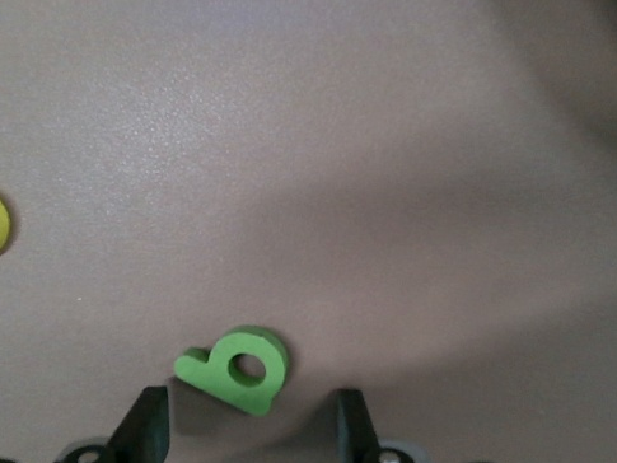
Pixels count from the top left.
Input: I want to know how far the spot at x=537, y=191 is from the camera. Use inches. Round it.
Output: 6 inches.
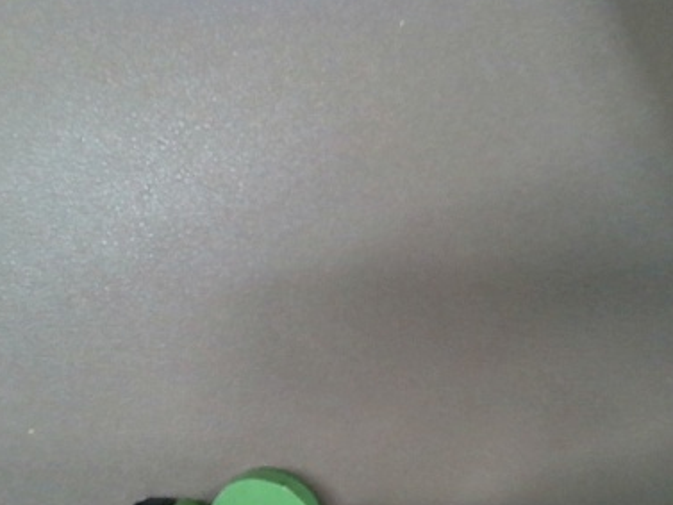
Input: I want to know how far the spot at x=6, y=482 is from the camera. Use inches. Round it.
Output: 6 inches.
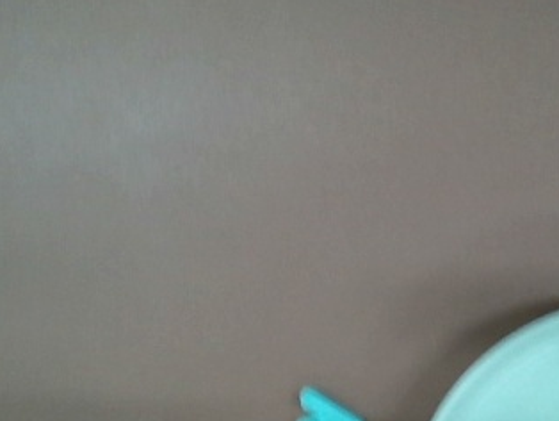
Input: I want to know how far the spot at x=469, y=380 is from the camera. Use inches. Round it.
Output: 11 inches.
